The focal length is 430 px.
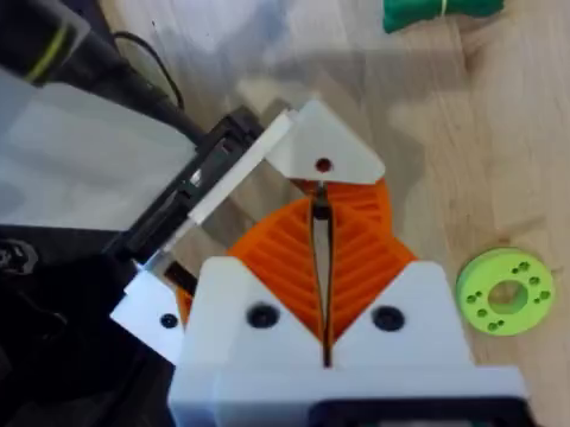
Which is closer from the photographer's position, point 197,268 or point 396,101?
point 396,101

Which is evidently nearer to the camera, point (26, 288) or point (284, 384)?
point (284, 384)

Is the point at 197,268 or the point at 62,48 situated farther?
the point at 197,268

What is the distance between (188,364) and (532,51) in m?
0.397

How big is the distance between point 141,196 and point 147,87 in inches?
2.56

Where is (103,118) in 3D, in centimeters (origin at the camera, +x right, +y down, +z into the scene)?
(-6.8, -3.6, 16.7)

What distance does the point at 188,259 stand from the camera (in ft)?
1.487

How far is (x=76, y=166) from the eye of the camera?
17.0cm

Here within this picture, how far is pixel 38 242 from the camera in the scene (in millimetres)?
1362

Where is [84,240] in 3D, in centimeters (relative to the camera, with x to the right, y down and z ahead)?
(-60.5, 8.1, 136.4)

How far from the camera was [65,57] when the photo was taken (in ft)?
0.394

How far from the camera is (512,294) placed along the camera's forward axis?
43.1cm

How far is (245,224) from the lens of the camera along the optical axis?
17.19 inches

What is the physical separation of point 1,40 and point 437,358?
0.433ft

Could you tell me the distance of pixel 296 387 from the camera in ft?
0.319

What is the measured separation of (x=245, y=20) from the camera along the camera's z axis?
1.255 feet

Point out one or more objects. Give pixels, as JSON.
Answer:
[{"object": "green vegetable", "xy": [434, 12]}]

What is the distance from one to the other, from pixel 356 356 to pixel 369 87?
32.6 centimetres
